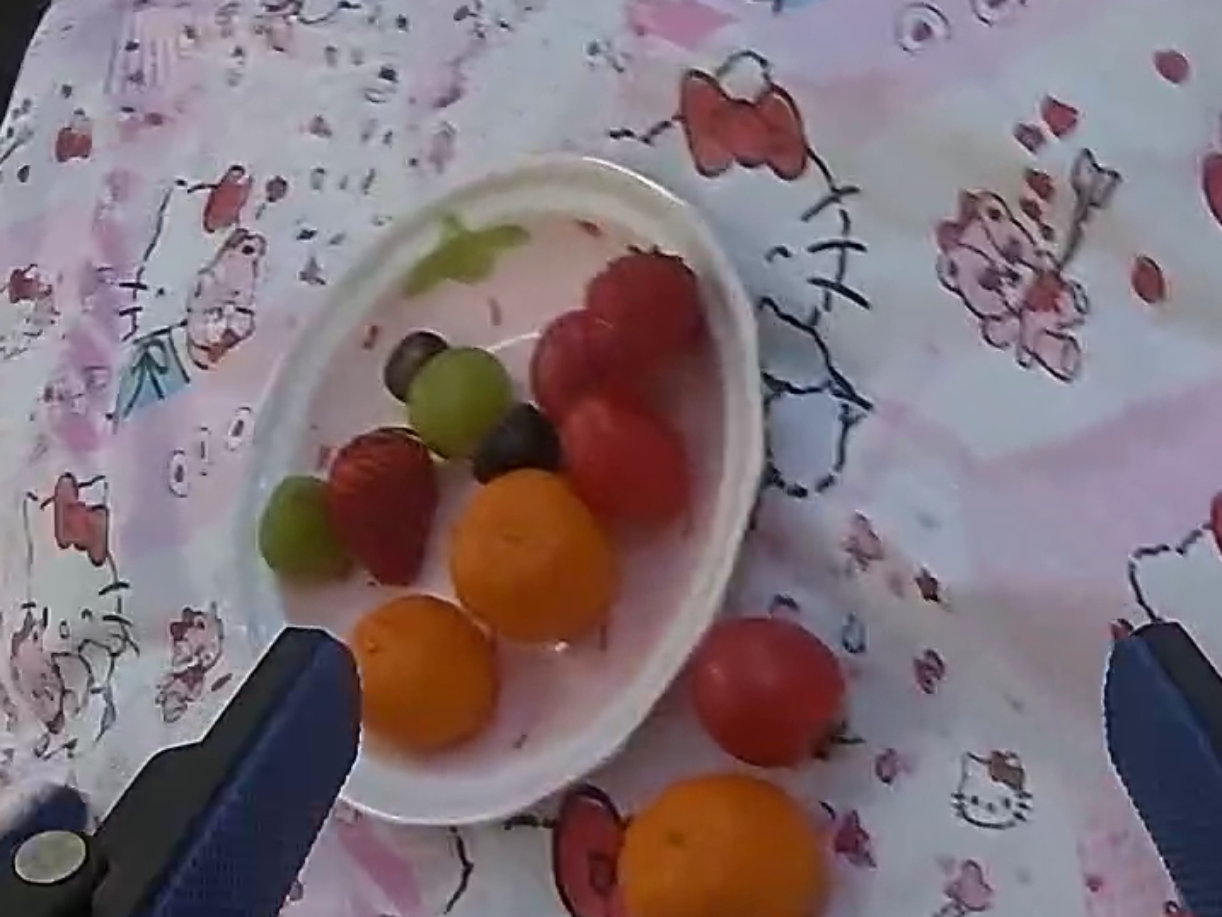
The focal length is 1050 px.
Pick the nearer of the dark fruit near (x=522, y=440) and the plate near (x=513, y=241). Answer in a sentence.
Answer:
Out of the dark fruit near (x=522, y=440) and the plate near (x=513, y=241), closest to the camera is the dark fruit.
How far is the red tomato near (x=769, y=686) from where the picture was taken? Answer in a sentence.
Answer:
Along the camera's viewing axis, the red tomato near (x=769, y=686) is 22 centimetres out.
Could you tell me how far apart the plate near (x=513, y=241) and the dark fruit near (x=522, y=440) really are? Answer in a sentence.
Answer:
Taking depth into account, the plate near (x=513, y=241) and the dark fruit near (x=522, y=440) are 8 centimetres apart.
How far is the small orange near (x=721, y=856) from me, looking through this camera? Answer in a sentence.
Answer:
From the lens, the small orange near (x=721, y=856) is about 20 centimetres away.
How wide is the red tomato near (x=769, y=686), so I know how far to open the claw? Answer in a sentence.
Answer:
To fit around the red tomato near (x=769, y=686), the fingers should spread 3 centimetres.
